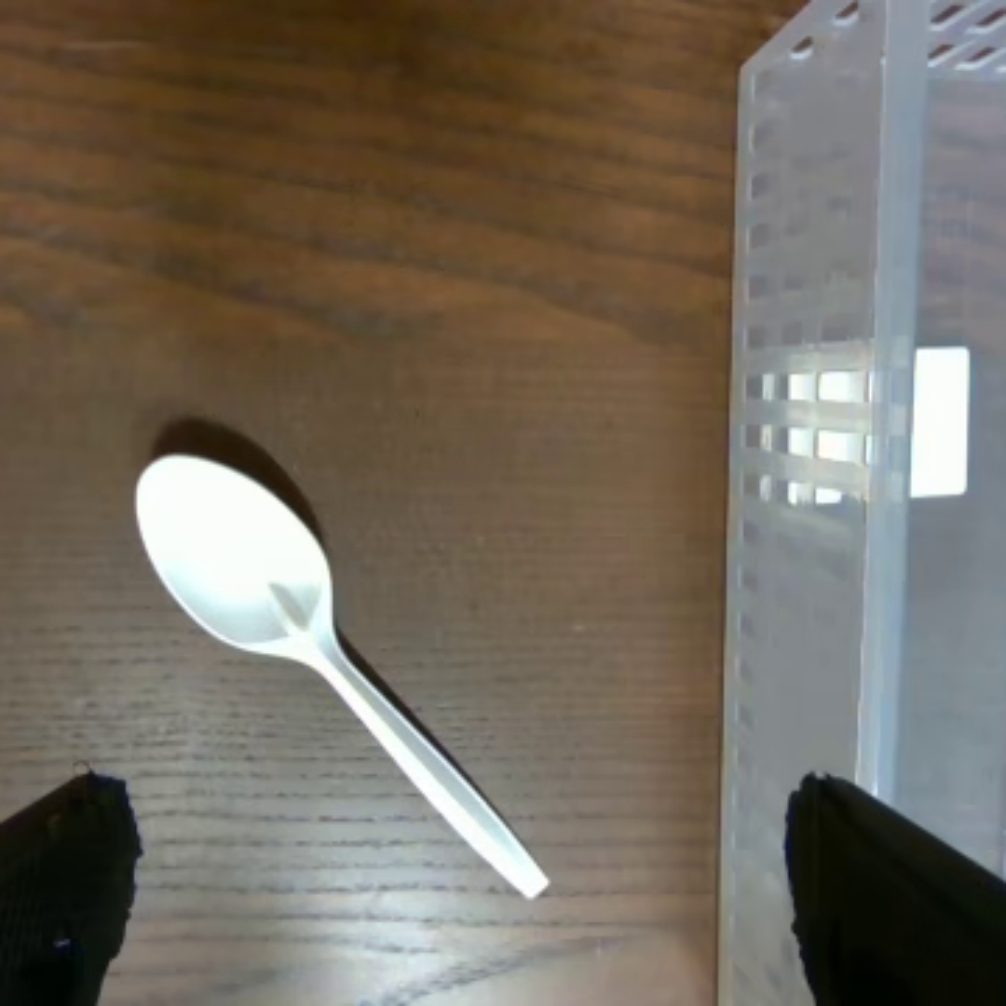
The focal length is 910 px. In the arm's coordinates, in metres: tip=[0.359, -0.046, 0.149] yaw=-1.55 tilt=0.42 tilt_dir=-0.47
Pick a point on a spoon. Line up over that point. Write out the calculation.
Spoon: at (236, 554)
Spot straight below the gripper: (332, 578)
Error right in the picture ≈ -0.025 m
Error up in the picture ≈ 0.008 m
Picture right, in the arm's axes = (cos(yaw), sin(yaw)) = (cos(-1.55), sin(-1.55)) = (0.021, -1.000)
Picture up, in the arm's axes = (-sin(yaw), cos(yaw)) = (1.000, 0.021)
Move = error right × picture right + error up × picture up = -0.025 × (0.021, -1.000) + 0.008 × (1.000, 0.021) = (0.007, 0.025) m
Goal = tip + move = (0.359, -0.046) + (0.007, 0.025) = (0.366, -0.021) m
Distance to move = √(0.007² + 0.025²) = 0.026 m
Lined up to begin with (within 0.02 m)? 0.026 ≥ 0.02, so no
